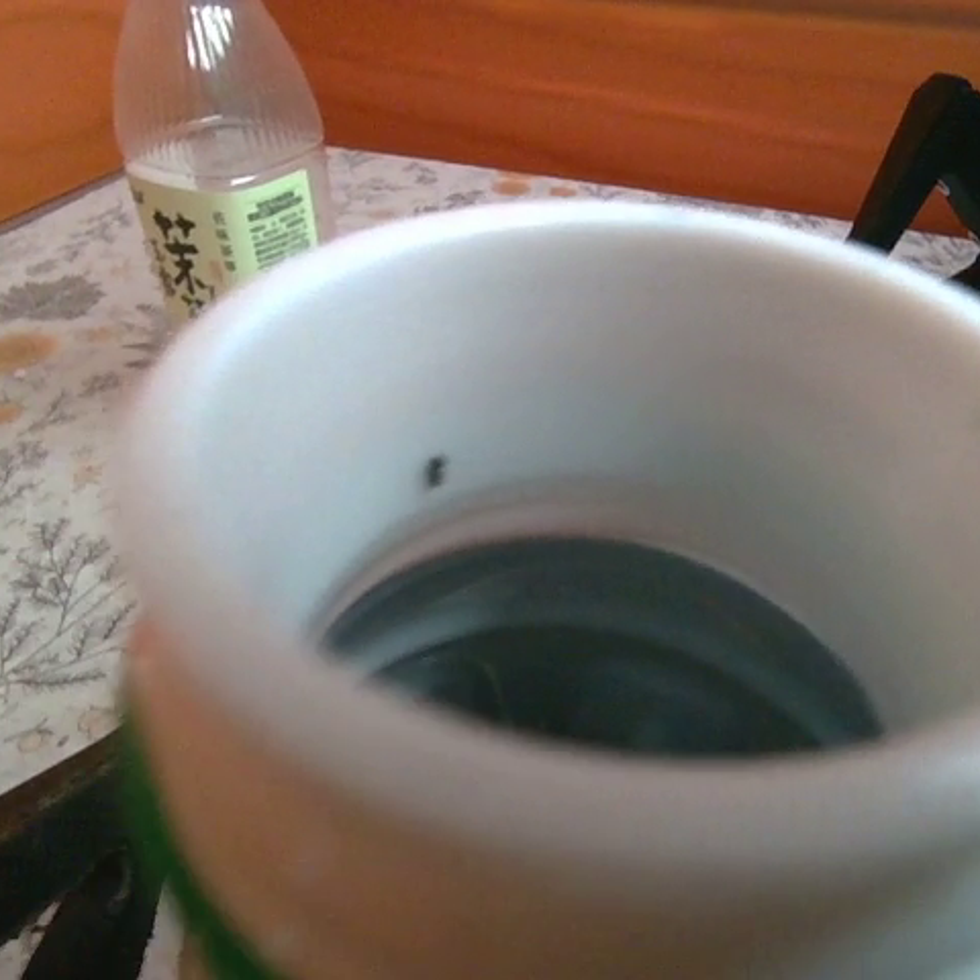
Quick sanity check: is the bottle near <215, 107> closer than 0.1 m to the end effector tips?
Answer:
no
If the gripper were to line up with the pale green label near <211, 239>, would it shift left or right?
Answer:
left
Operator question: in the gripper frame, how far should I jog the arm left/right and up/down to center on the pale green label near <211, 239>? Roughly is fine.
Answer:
left: 11 cm / up: 3 cm
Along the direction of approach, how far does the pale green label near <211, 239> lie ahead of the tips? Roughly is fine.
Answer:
21 cm
